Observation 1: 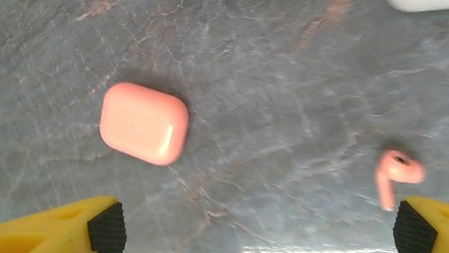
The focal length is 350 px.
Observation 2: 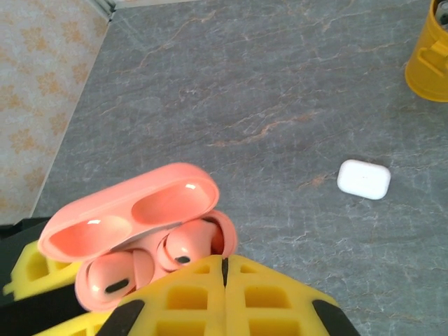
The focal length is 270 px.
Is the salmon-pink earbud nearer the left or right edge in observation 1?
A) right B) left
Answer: A
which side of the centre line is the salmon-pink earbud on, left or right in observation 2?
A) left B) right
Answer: A
